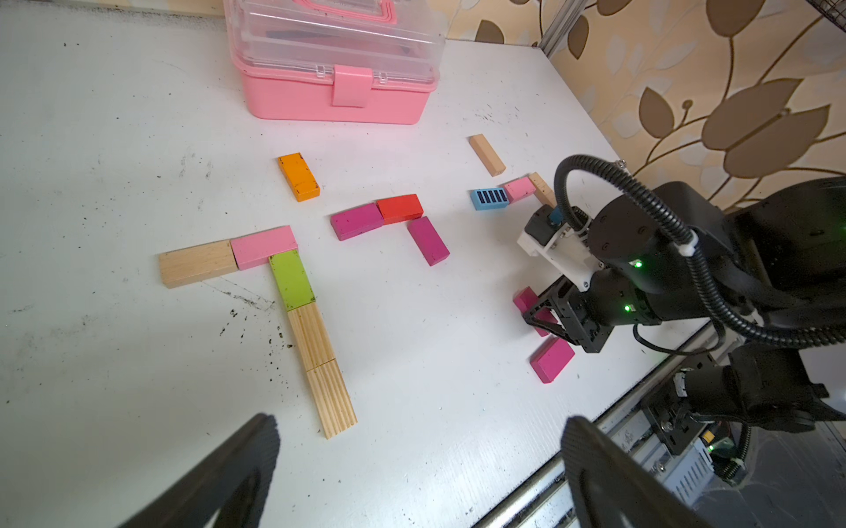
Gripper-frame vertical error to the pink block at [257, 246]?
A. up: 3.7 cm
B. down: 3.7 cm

B. down: 3.7 cm

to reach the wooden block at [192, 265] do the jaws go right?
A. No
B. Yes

A. No

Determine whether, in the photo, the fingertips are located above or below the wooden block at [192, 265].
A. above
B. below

B. below

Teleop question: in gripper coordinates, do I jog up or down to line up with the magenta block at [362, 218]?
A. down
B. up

A. down

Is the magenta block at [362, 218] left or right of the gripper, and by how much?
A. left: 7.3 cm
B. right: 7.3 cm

A. left: 7.3 cm

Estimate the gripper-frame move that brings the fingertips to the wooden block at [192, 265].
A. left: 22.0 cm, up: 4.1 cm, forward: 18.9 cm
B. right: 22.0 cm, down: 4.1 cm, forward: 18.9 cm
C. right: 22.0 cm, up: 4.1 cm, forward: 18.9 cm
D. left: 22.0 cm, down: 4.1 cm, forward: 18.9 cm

D. left: 22.0 cm, down: 4.1 cm, forward: 18.9 cm

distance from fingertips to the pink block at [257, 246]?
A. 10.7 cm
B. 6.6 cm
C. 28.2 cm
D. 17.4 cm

C. 28.2 cm

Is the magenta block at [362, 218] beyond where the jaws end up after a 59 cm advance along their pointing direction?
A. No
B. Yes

A. No

